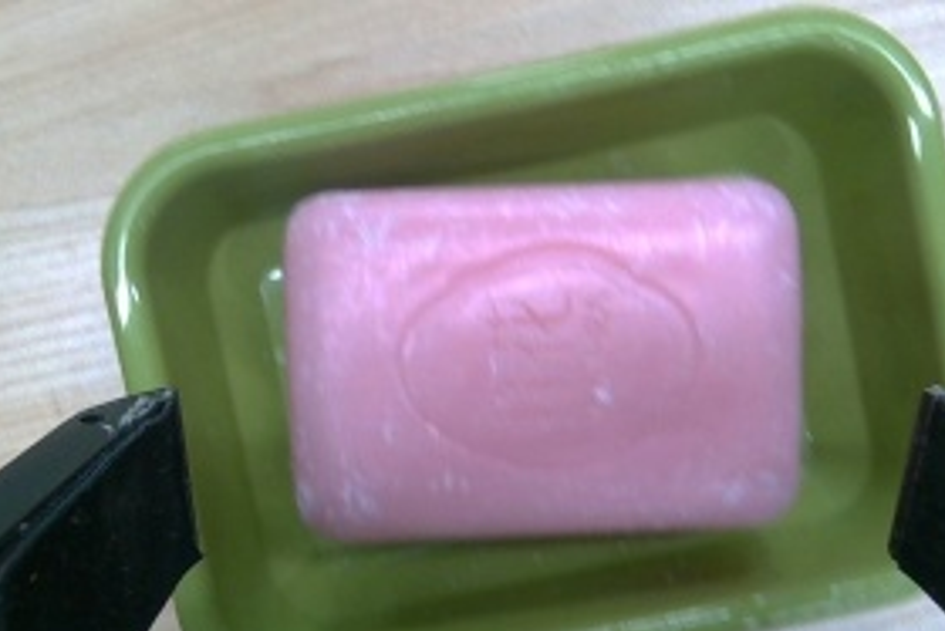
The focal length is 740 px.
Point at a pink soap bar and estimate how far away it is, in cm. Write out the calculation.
Pixel: (545, 355)
Endpoints: (285, 368), (801, 353)
Apparent size = sqrt((801 - 285)^2 + (368 - 353)^2) = 516 px
Actual size: about 7.4 cm
Depth = focal length * actual size / apparent size = 740 * 7.4 / 516 = 10.6 cm
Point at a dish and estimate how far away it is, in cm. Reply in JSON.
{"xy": [156, 254], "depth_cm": 11.3}
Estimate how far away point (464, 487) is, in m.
0.10
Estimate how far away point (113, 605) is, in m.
0.07
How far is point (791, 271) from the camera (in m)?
0.10
